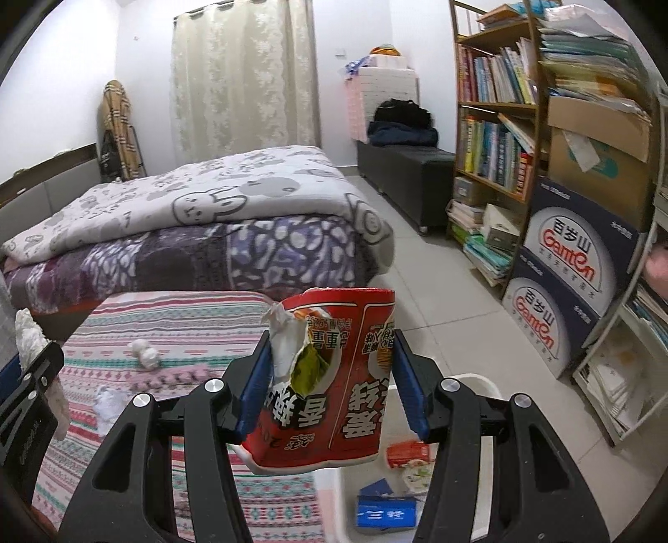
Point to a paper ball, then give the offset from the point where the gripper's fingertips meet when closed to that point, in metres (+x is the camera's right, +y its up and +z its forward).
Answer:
(144,353), offset (-0.295, -0.088, 0.176)

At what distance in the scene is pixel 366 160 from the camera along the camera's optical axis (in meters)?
2.00

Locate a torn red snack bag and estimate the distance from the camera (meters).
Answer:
[334, 389], 0.089 meters

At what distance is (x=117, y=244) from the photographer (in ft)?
1.77

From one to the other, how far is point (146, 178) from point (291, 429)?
215.1cm

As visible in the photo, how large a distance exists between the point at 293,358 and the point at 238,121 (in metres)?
2.64

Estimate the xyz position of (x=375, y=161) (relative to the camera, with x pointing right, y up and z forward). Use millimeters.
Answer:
(298, 807, 1737)

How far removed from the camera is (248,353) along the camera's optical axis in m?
0.36

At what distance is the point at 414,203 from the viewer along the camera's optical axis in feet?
3.98

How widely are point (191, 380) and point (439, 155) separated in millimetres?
1390

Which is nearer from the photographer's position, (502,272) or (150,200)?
(150,200)

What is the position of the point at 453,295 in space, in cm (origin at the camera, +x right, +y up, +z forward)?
(43.1, -8.0, 86.6)

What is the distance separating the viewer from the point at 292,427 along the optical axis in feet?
0.27

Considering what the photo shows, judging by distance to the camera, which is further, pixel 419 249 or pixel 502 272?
pixel 419 249

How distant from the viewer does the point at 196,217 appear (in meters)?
0.55

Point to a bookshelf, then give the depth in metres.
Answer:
(497, 125), 0.714 metres

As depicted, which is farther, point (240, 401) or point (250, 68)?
point (250, 68)

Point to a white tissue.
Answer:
(109, 403)

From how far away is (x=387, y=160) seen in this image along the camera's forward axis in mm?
1474

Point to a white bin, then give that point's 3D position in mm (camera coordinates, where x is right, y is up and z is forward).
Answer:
(484,382), at (209, -153, 290)

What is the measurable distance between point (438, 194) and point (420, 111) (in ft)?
3.08

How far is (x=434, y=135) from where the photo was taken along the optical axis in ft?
5.03

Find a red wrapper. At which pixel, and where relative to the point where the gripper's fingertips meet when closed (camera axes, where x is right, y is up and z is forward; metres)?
(407,455), offset (0.137, -0.308, 0.253)
